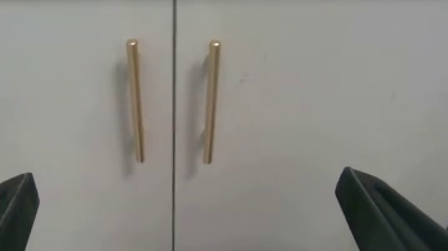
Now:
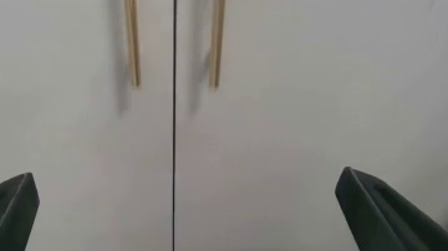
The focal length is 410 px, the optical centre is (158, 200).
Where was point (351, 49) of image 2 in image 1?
[329, 127]
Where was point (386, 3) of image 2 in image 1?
[357, 93]
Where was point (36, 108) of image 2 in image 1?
[52, 172]
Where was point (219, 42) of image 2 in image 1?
[213, 123]
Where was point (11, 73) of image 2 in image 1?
[31, 145]
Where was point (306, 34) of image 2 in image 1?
[289, 116]
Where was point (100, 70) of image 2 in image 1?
[108, 143]
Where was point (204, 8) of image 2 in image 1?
[200, 96]
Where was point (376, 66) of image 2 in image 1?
[351, 140]
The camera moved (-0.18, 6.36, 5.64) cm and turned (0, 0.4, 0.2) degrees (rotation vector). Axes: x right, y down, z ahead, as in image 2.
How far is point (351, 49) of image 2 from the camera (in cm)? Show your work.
In image 1: (329, 127)
Lens distortion: small
With the camera's turn undone = (329, 127) rotated by (0, -0.4, -0.2) degrees = (325, 127)
Parallax in y = 127 - 49 = 78 px
Pixels from centre = 127 - 200 = -73 px
Depth = (focal length * move down - pixels from centre * move ahead) / parallax = (410 * 6.36 - (-73) * 5.64) / 78 = (2607.6 - (-411.72)) / 78 = 3019.32 / 78 = 38.7 cm
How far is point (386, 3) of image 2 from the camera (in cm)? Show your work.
In image 1: (357, 93)
Lens distortion: small
With the camera's turn undone = (357, 93) rotated by (0, -0.4, -0.2) degrees = (353, 93)
Parallax in y = 93 - 3 = 90 px
Pixels from centre = 93 - 200 = -107 px
Depth = (focal length * move down - pixels from centre * move ahead) / parallax = (410 * 6.36 - (-107) * 5.64) / 90 = (2607.6 - (-603.48)) / 90 = 3211.08 / 90 = 35.7 cm
